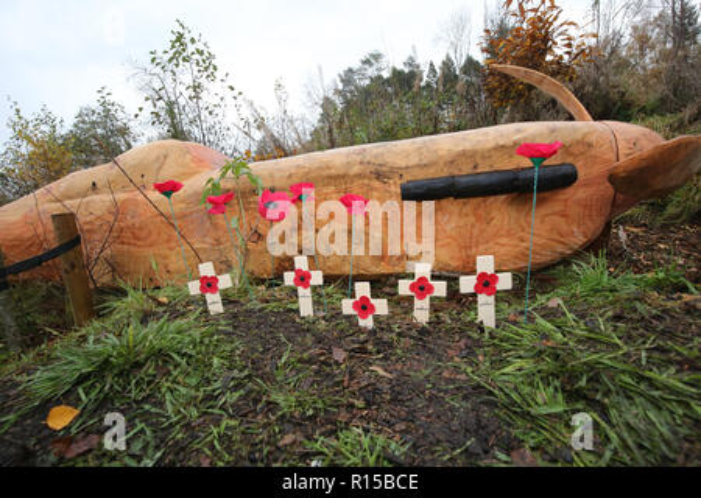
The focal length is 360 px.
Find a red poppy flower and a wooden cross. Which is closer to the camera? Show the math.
Red poppy flower: pixel (538, 150), depth ≈ 61.6 cm
Wooden cross: pixel (486, 288), depth ≈ 68.0 cm
Compare the depths: 61.6 < 68.0
Answer: red poppy flower
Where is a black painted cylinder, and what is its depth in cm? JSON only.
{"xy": [489, 184], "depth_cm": 80.7}
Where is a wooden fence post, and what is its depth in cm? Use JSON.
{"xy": [73, 270], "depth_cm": 88.4}
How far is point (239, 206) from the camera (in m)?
0.989
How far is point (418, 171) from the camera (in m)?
0.873
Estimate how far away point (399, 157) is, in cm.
88.7
